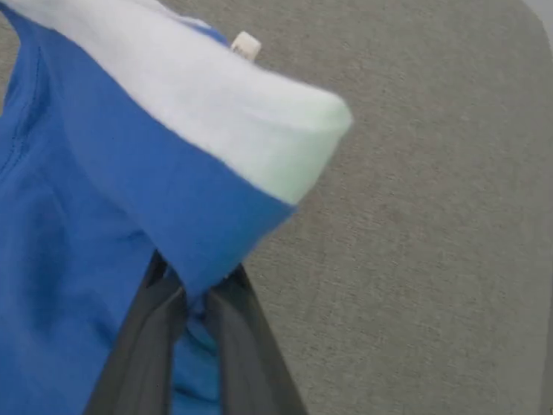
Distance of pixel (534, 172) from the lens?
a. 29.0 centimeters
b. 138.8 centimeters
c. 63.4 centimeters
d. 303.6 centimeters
a
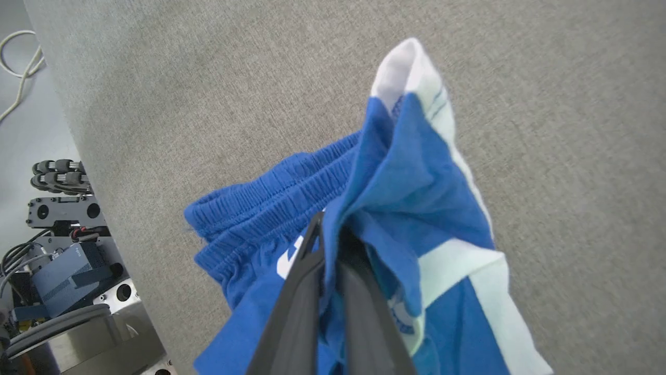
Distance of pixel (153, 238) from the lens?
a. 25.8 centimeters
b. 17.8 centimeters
b
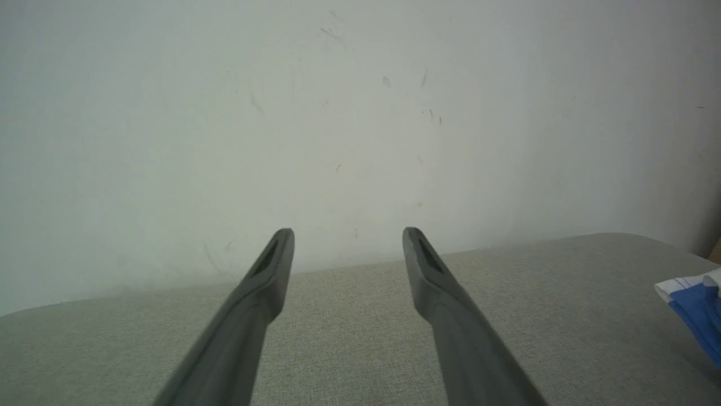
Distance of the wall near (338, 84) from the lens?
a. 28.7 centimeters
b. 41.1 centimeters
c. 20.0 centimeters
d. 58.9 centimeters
b
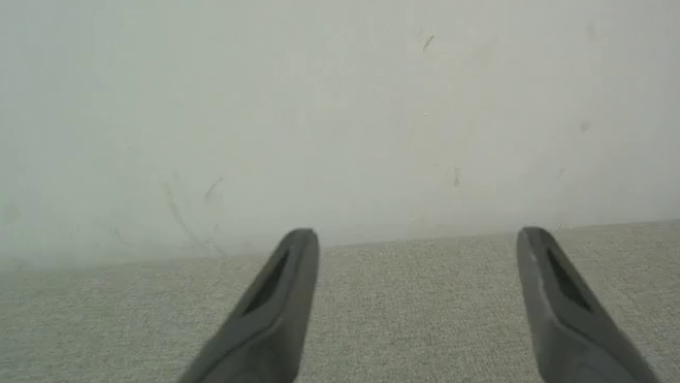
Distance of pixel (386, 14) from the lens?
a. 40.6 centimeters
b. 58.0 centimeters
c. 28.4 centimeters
a
